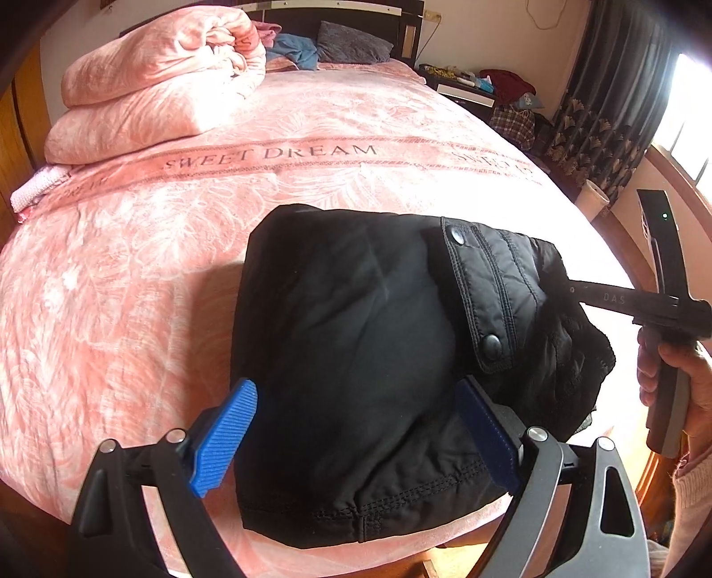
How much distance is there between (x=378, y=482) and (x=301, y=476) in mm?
39

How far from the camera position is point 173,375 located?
201 millimetres

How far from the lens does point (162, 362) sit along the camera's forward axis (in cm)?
20.6

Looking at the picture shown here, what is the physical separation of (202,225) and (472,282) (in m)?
0.318

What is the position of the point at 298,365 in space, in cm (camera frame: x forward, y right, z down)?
(14.7, -3.2, 3.5)

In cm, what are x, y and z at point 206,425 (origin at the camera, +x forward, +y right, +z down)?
(7.4, -4.9, 4.1)

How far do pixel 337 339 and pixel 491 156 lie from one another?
643 mm

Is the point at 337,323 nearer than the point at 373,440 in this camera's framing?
No

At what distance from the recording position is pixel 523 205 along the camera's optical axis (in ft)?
1.393

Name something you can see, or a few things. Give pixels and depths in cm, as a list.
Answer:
- pants (356, 356): 15.0 cm
- pink bed (134, 276): 24.9 cm

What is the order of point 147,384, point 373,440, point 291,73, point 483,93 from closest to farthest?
point 373,440, point 147,384, point 291,73, point 483,93

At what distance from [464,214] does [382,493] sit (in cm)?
37.4

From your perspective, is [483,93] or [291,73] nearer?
[291,73]

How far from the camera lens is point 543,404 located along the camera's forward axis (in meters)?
0.147

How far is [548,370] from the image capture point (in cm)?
15.4

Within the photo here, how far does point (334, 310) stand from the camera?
0.529 feet

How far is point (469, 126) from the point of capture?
2.153 feet

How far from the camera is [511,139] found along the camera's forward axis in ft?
5.216
